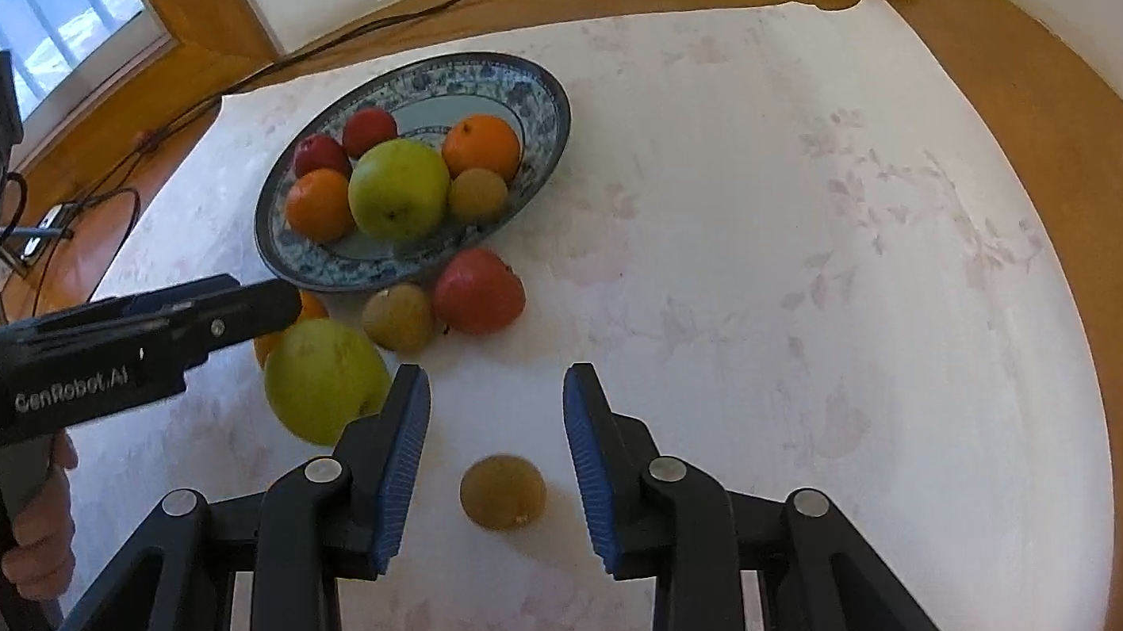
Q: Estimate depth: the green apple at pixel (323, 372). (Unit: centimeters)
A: 14.6
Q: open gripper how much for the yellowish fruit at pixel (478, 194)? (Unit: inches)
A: 0.9
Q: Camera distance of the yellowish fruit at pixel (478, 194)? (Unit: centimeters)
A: 19.6
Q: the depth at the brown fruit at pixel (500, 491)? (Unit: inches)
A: 5.0
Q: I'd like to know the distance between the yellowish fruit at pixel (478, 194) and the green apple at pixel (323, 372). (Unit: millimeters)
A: 93
